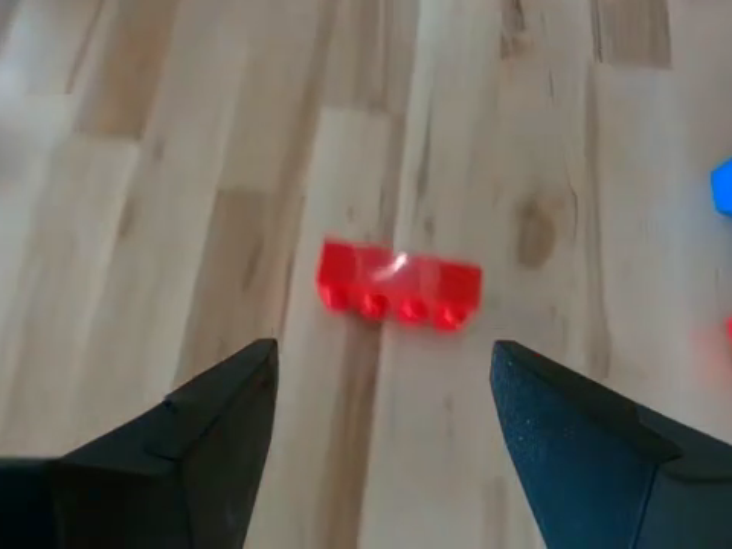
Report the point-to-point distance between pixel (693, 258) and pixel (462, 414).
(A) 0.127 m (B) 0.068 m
(A)
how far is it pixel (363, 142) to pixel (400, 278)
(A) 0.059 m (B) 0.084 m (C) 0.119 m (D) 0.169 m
(B)
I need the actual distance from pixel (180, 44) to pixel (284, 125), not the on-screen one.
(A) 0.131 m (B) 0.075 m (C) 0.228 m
(B)
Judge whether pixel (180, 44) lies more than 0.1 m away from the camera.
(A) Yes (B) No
(A)
